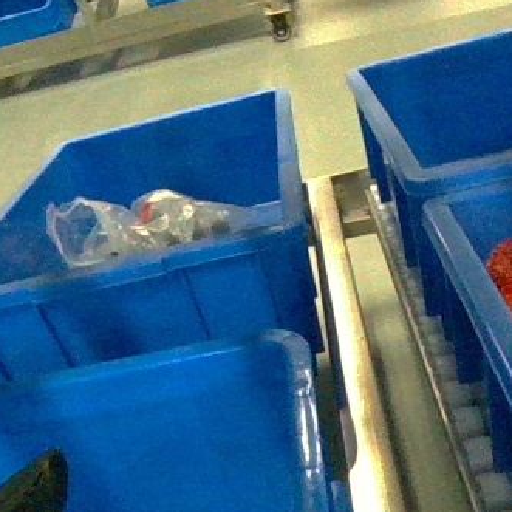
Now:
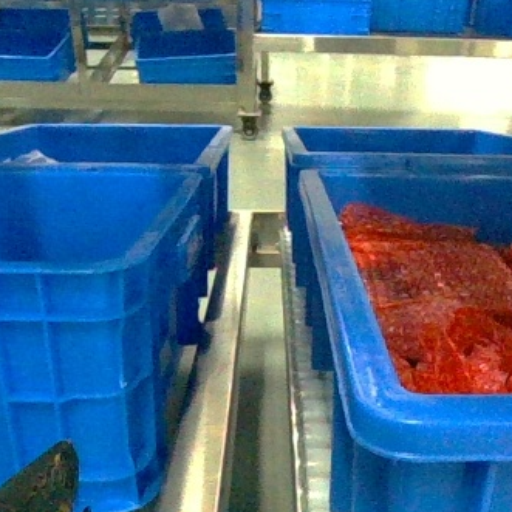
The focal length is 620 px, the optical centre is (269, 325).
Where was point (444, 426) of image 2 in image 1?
out of view
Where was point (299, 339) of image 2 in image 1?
[456, 404]
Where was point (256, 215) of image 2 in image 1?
[334, 180]
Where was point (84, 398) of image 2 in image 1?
out of view
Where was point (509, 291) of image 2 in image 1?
out of view
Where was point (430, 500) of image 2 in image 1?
out of view
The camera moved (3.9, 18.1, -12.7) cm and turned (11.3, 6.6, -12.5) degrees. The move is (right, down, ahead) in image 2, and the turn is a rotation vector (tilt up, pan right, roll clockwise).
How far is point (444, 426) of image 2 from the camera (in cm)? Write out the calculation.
In image 1: out of view, so can't triangulate
Depth ≈ 18.5 cm
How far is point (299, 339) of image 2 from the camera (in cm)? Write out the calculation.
In image 1: (456, 404)
Lens distortion: small
With the camera's turn undone = (456, 404) rotated by (-11.3, -6.6, 12.5) degrees = (353, 561)
Parallax in y = 561 - 339 = 222 px
Pixels from centre = 561 - 325 = 236 px
Depth = (focal length × move down - pixels from centre × move ahead) / parallax = (620 × 18.1 - 236 × (-12.7)) / 222 = (11222 - (-2997.2)) / 222 = 14219.2 / 222 = 64.1 cm
